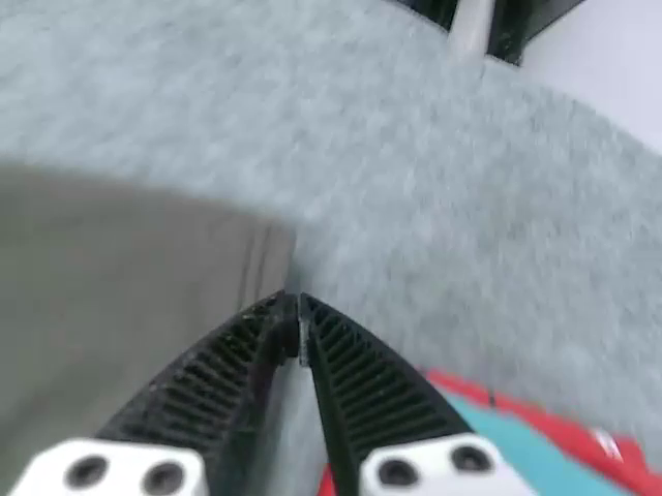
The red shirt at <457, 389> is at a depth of 23.3 centimeters.
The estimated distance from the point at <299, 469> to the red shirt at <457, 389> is 8.5 centimeters.
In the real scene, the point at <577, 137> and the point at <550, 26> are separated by 78.5 centimeters, point to point.
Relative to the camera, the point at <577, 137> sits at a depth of 28.4 centimeters.
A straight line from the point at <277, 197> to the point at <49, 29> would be 12.6 centimeters long.
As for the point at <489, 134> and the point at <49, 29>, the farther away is the point at <489, 134>.
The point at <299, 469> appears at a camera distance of 21.4 centimeters.
